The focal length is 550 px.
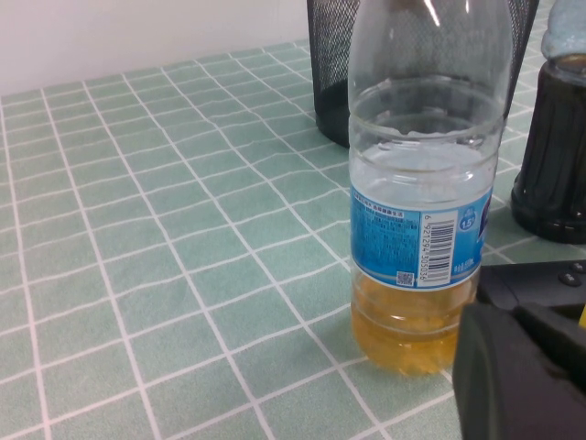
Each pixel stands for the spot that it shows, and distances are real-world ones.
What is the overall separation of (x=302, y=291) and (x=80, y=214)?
0.661 ft

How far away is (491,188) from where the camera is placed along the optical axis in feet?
0.790

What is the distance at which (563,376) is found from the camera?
0.285ft

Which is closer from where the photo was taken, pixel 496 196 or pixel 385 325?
pixel 385 325

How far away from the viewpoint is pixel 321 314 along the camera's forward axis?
1.087ft

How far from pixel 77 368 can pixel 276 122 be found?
334 mm

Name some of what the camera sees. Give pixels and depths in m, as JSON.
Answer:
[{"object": "yellow-liquid bottle", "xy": [421, 230], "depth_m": 0.237}]

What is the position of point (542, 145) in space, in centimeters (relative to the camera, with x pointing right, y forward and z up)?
(16.4, 36.0, 5.3)

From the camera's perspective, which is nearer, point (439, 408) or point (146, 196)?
point (439, 408)

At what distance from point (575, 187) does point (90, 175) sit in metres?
0.383

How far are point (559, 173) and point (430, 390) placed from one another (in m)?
0.171

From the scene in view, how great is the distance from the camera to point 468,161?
0.224 metres

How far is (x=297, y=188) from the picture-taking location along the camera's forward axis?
45.4 centimetres

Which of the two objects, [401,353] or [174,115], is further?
[174,115]

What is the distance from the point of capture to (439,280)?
0.251m

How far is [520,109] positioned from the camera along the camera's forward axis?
55.8cm

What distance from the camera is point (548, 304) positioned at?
30.1 centimetres

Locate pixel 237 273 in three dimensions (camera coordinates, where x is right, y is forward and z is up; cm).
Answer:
(-3.4, 36.7, -3.1)
